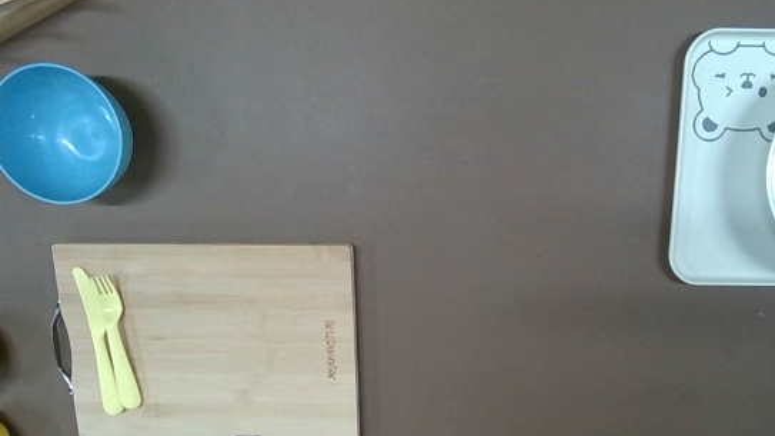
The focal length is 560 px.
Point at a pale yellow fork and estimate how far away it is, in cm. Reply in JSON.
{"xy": [109, 299], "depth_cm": 60.4}
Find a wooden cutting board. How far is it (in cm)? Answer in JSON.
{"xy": [239, 332], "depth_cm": 61.6}
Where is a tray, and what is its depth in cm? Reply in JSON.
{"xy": [744, 75], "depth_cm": 57.0}
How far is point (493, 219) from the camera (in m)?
0.603
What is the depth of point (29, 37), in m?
0.571
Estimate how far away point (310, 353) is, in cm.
62.0
